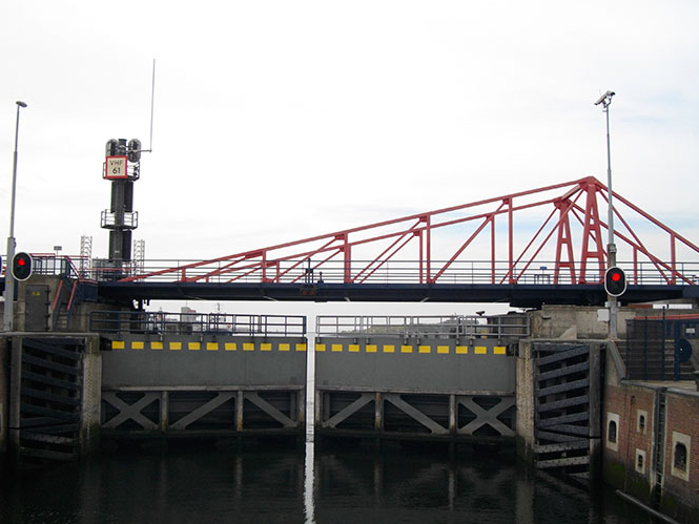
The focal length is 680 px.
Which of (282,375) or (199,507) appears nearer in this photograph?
(199,507)

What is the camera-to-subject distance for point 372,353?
29.9 metres

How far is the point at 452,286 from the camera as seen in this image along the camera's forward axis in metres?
36.5

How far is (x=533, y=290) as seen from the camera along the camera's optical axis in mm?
36367

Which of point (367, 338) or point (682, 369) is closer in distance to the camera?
point (682, 369)

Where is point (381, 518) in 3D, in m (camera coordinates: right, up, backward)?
(0.88, -7.14, -18.83)

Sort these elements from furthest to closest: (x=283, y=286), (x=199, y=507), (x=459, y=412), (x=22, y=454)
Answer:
1. (x=283, y=286)
2. (x=459, y=412)
3. (x=22, y=454)
4. (x=199, y=507)

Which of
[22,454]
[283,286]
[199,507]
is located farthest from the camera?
[283,286]

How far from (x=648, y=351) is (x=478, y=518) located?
7.81 meters

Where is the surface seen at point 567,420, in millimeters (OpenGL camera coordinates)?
(7556, -5517, -23635)

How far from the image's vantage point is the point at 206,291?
122ft

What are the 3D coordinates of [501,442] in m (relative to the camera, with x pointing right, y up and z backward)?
(6.32, -7.50, -28.16)

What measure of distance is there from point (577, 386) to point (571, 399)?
0.49 metres

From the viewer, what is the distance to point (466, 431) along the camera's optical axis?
2864 cm

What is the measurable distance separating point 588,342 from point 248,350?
1431 centimetres

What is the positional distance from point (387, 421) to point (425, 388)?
2.39 m

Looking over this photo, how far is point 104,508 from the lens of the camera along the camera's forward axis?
62.8 ft

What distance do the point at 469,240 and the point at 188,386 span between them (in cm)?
2030

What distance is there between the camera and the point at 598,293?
3619 cm

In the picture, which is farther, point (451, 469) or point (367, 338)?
point (367, 338)

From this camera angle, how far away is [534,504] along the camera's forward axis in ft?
66.7

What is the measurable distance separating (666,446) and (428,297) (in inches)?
796

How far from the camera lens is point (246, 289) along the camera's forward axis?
121 ft
